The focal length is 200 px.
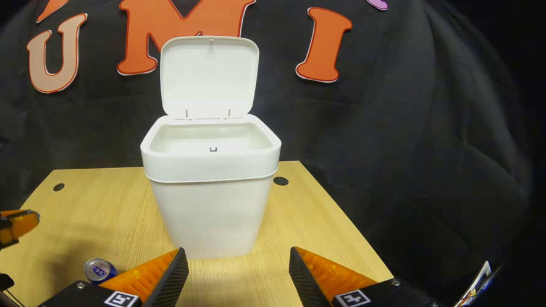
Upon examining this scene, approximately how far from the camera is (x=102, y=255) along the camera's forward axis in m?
0.26

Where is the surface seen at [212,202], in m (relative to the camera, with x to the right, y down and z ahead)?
(-0.086, 0.081, 0.270)

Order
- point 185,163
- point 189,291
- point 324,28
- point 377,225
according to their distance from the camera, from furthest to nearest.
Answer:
point 377,225 → point 324,28 → point 189,291 → point 185,163

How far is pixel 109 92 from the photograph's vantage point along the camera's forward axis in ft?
1.28

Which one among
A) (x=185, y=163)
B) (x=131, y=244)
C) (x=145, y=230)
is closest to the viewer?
(x=185, y=163)

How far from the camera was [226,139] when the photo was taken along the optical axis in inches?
17.00

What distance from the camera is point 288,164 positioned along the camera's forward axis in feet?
2.70

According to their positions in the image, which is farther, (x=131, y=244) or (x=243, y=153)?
(x=131, y=244)

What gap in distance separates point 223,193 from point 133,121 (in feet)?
1.45

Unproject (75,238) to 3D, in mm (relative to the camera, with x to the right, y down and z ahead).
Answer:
(-483, 237, 257)

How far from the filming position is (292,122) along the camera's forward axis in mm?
670

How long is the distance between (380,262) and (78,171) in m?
1.08

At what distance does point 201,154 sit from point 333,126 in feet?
2.04

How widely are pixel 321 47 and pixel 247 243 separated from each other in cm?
63.2

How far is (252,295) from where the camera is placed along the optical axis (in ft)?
0.92

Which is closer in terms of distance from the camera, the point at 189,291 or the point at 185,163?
the point at 185,163

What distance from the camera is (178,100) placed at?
0.35 meters

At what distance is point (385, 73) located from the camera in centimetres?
60.7

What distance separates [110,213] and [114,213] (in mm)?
12

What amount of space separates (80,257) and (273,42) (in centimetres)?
80.2

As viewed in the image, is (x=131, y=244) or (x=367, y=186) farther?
(x=367, y=186)

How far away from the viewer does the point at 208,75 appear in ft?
1.14

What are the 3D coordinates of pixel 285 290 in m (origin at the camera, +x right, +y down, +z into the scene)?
(0.040, 0.299, 0.301)
